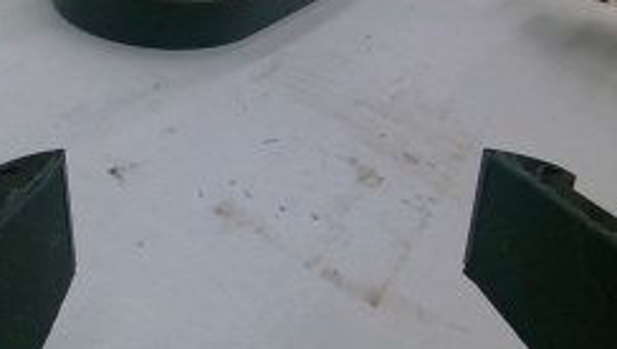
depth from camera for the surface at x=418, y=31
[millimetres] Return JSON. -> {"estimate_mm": 453}
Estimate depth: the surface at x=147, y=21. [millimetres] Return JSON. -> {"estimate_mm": 308}
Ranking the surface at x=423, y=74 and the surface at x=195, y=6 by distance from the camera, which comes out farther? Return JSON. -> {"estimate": "surface at x=423, y=74"}
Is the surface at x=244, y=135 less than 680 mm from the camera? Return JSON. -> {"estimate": true}
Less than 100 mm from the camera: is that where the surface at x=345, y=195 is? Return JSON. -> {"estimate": false}
